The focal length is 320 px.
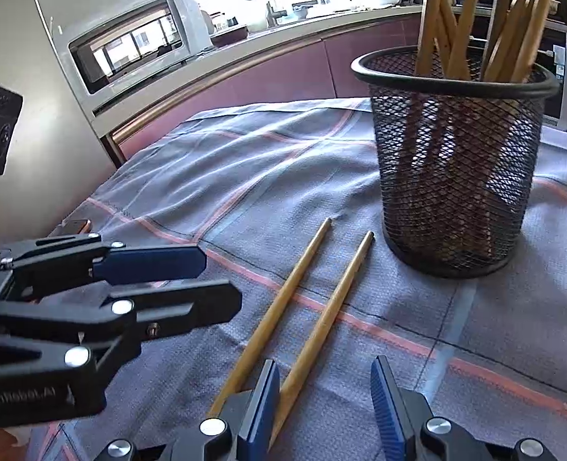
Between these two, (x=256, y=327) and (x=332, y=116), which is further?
(x=332, y=116)

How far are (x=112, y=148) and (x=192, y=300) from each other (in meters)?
0.570

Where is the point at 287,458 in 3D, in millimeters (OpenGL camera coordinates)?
(-1, -86, -99)

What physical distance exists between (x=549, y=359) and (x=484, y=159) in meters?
0.087

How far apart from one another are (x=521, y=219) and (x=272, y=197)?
0.533 feet

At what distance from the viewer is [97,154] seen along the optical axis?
1.497ft

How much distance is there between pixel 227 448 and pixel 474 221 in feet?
0.413

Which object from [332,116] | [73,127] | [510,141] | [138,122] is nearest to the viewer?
[510,141]

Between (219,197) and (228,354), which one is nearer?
(228,354)

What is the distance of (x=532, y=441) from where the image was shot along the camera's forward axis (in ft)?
0.158

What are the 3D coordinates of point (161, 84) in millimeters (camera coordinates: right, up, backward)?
(-262, 317, -588)

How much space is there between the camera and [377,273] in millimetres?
153

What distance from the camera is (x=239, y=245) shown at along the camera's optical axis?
0.200m

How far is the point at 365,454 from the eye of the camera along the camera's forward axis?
0.091m

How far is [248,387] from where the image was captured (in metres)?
0.127

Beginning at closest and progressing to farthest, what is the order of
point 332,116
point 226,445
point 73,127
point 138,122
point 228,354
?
point 226,445
point 228,354
point 332,116
point 73,127
point 138,122

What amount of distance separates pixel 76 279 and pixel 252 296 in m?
0.096

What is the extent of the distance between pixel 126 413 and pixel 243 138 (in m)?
0.276

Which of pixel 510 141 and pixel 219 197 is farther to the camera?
pixel 219 197

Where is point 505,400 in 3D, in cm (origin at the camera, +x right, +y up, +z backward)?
(8.4, -6.1, -8.5)

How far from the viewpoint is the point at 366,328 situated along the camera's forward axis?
132 mm

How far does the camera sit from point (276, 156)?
0.898ft

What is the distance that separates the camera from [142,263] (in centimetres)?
14.9
